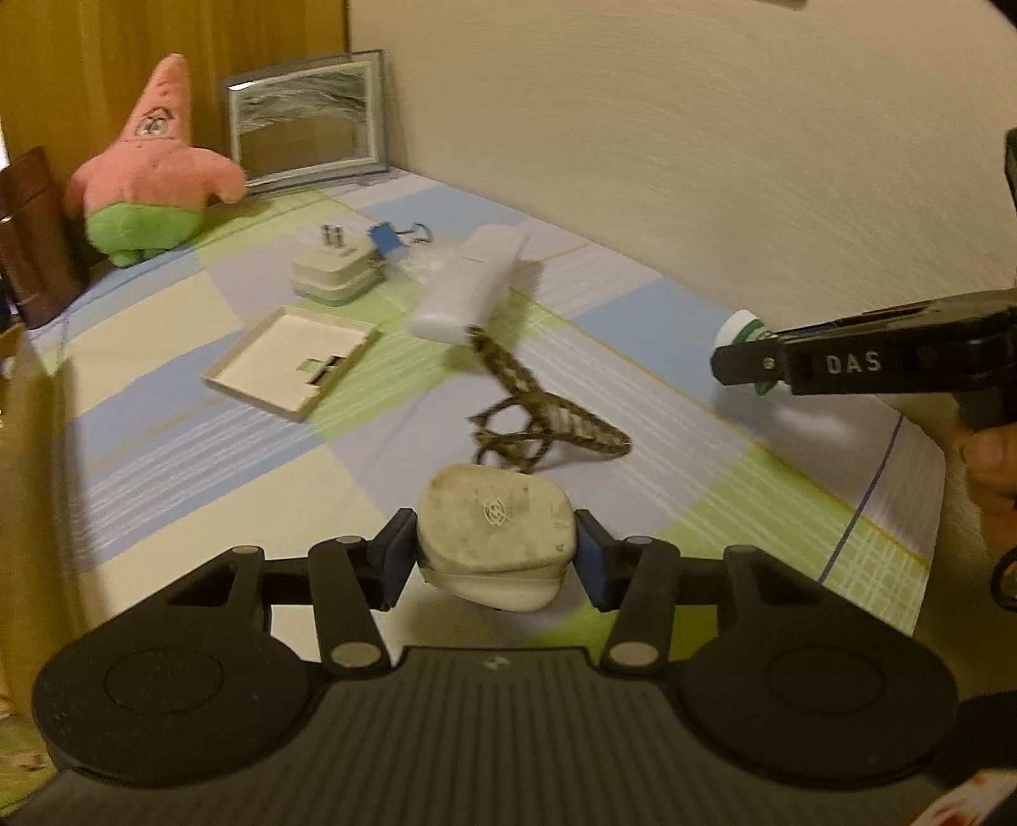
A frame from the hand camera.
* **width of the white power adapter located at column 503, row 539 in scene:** 4.4 cm
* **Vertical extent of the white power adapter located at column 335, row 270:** 3.5 cm
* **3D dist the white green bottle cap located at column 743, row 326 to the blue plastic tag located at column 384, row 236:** 25.1 cm
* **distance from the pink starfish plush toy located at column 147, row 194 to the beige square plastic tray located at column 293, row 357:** 30.2 cm
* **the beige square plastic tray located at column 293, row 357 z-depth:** 28.2 cm
